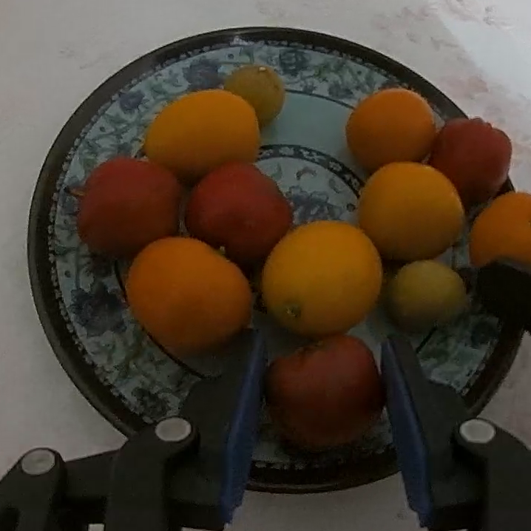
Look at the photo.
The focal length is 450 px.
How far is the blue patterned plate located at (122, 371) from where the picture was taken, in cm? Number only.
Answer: 11.6
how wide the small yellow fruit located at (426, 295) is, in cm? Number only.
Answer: 2.5
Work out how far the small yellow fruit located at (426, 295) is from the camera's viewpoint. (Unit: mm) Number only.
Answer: 133
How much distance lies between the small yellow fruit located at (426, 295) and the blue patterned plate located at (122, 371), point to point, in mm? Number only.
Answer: 93
